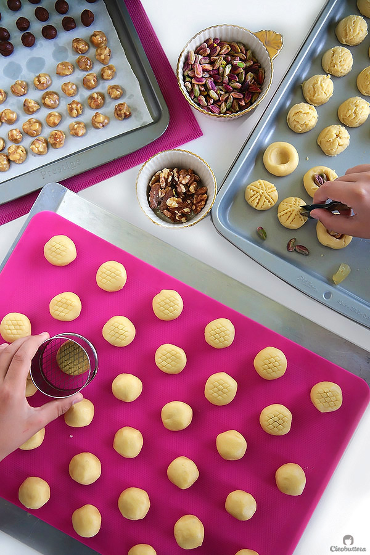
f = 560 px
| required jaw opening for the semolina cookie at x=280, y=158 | 42 millimetres. |
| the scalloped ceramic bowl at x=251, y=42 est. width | 106 millimetres. |
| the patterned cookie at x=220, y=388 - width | 36 millimetres. |
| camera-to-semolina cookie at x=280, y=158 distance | 684 millimetres. |
